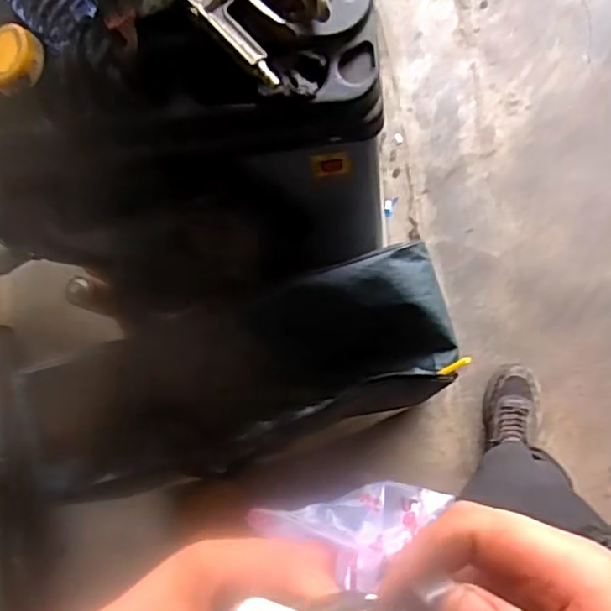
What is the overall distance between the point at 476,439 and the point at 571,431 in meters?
0.179

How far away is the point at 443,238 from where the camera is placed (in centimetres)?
135.6

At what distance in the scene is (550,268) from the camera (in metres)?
1.297

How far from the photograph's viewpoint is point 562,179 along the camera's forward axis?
52.68 inches

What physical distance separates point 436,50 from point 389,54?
10.2 centimetres

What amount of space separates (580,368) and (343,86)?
83.5cm

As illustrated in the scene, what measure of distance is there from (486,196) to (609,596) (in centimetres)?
120.7

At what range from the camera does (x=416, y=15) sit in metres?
1.521

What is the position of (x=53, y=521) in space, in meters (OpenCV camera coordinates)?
(-0.540, 0.470, 1.286)

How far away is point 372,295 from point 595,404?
0.635 meters

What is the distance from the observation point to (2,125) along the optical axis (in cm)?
73.1

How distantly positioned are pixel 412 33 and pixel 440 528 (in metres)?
1.449

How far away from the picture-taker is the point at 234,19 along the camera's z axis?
67.1 centimetres

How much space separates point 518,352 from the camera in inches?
50.55

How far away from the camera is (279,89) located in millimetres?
673

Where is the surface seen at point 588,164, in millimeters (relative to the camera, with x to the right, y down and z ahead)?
(554, -257, 1338)

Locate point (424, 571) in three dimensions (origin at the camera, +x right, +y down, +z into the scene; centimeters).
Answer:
(4.5, 10.3, 23.3)

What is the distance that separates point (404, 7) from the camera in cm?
153.0
